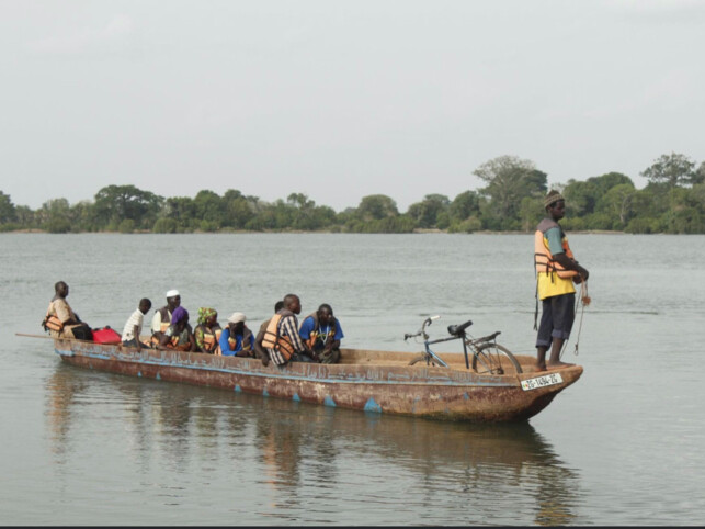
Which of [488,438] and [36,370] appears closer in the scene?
[488,438]

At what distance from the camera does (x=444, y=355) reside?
13.4 meters

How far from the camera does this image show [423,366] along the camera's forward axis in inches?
490

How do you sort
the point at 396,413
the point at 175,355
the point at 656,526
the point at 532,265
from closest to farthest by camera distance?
the point at 656,526, the point at 396,413, the point at 175,355, the point at 532,265

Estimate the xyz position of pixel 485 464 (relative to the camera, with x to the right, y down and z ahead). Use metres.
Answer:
(1.39, 2.10, 10.43)

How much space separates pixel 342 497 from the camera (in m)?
9.13

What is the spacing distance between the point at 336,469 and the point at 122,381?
6.74 m

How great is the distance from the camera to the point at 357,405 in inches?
501

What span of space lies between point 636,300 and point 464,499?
2575cm

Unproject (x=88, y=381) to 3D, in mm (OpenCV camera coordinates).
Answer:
(-4278, 1891, 16211)

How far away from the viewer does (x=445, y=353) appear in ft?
44.0

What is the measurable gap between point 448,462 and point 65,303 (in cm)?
959

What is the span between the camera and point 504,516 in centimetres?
862

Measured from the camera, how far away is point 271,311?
96.7 feet

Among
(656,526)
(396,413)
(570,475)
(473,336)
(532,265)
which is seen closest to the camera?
(656,526)

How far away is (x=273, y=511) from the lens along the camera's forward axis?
871 cm

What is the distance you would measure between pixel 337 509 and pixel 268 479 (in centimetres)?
129

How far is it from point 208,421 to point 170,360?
2.82m

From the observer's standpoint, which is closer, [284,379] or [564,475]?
[564,475]

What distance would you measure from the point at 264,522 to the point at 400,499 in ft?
4.42

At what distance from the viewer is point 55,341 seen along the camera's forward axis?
1765cm

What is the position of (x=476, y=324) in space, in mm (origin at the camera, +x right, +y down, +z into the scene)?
(3226, 1557, 25905)
